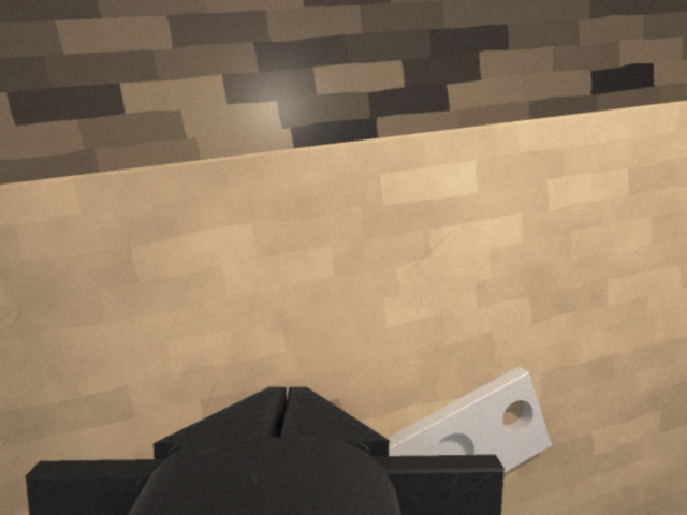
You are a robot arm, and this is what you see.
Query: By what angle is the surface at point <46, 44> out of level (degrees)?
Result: 0
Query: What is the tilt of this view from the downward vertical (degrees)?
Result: 18
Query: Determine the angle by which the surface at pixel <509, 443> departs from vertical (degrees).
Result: 90
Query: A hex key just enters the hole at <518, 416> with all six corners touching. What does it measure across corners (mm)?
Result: 27
